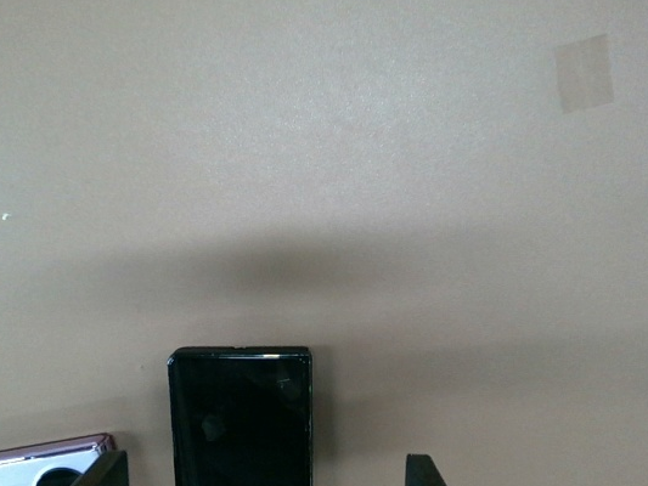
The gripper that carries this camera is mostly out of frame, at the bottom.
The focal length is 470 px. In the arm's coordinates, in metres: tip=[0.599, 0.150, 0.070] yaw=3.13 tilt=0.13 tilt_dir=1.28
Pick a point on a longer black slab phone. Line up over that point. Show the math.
Longer black slab phone: at (241, 413)
Where the gripper would land: (281, 384)
Offset right in the picture ≈ -0.020 m
Offset up in the picture ≈ -0.015 m
Picture right, in the arm's axes = (cos(yaw), sin(yaw)) = (cos(3.13), sin(3.13)) = (-1.000, 0.012)
Picture up, in the arm's axes = (-sin(yaw), cos(yaw)) = (-0.012, -1.000)
Move = offset right × picture right + offset up × picture up = -0.020 × (-1.000, 0.012) + (-0.015) × (-0.012, -1.000) = (0.020, 0.015) m
New position = tip + move = (0.599, 0.150) + (0.020, 0.015) = (0.619, 0.165) m
Distance to move = √(0.020² + 0.015²) = 0.025 m
Lined up before the move (within 0.02 m)? 0.025 ≥ 0.02, so no
